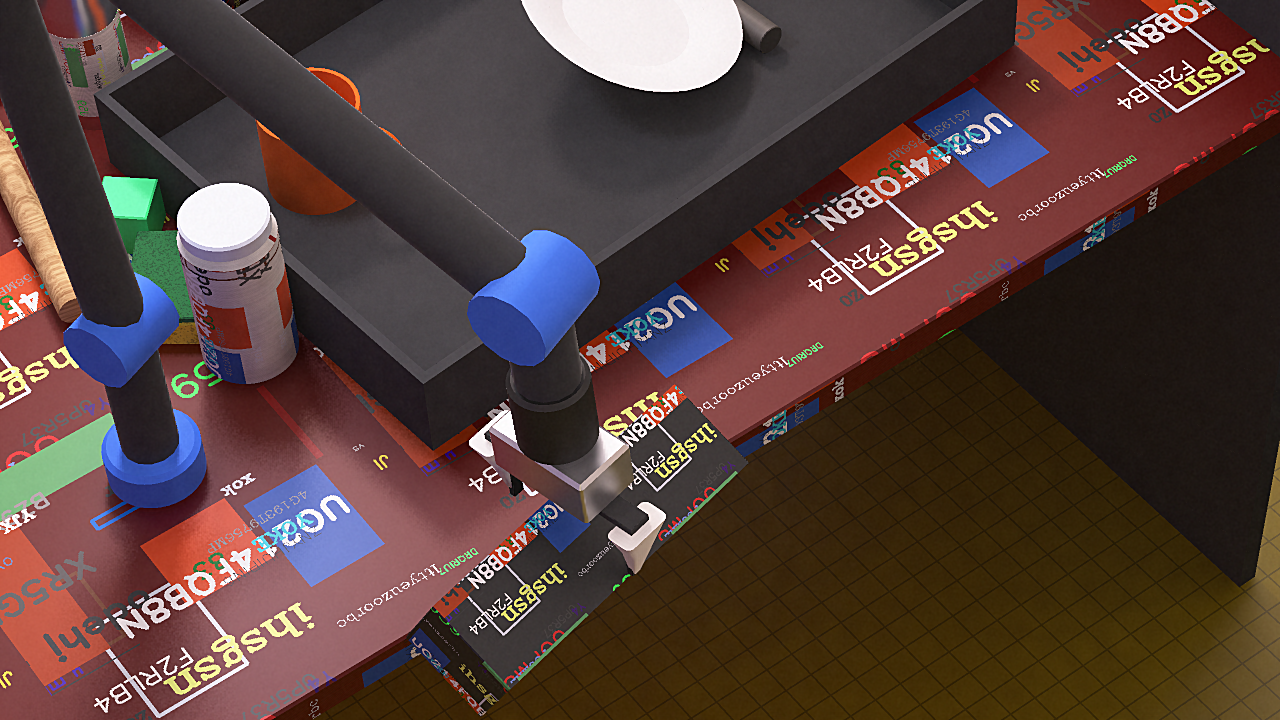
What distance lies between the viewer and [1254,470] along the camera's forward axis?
110.60 inches

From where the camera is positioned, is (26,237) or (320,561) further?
(26,237)

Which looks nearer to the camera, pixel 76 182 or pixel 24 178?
pixel 76 182

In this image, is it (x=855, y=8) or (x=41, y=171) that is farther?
(x=855, y=8)

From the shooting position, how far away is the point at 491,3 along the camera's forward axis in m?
2.542

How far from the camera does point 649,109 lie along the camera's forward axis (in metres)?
2.456

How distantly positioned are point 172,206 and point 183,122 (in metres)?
0.103

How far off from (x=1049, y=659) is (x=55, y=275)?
1.044m

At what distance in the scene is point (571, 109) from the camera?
2459 millimetres

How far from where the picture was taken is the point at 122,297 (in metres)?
2.080

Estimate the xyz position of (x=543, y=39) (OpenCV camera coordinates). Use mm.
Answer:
(-78, -258, 2512)

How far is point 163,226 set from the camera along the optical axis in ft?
7.873

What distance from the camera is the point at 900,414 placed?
3.088 meters

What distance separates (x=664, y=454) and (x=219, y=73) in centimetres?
39.4

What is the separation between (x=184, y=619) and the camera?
2158 millimetres

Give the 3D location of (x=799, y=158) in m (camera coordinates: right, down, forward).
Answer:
(0.121, -0.152, 2.363)

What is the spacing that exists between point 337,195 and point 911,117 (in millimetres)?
451
